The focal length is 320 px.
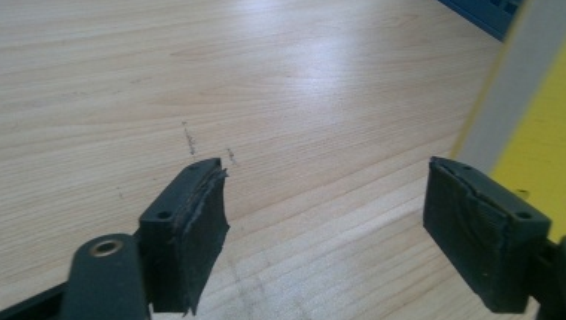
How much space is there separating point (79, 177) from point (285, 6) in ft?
0.822

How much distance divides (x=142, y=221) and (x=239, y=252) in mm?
97

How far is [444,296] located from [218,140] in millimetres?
150

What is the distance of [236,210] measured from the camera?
172 millimetres

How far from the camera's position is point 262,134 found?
0.209m

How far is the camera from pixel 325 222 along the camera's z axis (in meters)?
0.172

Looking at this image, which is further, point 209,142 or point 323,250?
point 209,142

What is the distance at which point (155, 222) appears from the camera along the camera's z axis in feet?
0.216

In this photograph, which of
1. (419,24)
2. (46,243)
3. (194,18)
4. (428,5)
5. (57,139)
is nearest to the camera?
(46,243)

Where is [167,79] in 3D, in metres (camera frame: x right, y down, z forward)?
(-0.084, -0.059, 0.237)

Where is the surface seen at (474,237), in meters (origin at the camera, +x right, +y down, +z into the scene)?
(0.048, 0.020, 0.080)

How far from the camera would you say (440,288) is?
0.153 metres

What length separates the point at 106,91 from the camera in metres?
0.224

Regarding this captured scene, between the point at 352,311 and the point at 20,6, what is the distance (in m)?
0.362

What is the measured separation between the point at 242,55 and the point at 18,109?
0.511ft

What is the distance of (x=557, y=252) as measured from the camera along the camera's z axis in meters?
0.065

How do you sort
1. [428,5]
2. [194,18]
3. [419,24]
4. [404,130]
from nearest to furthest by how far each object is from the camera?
[404,130] < [194,18] < [419,24] < [428,5]

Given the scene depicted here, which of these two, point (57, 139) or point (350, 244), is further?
point (57, 139)

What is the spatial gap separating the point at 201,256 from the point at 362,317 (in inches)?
3.78

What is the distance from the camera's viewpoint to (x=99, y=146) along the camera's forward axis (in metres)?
0.192

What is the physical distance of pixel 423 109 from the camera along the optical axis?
0.239m

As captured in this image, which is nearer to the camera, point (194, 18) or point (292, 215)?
point (292, 215)

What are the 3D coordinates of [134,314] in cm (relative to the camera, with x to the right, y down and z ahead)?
(-2.2, 2.3, 4.8)
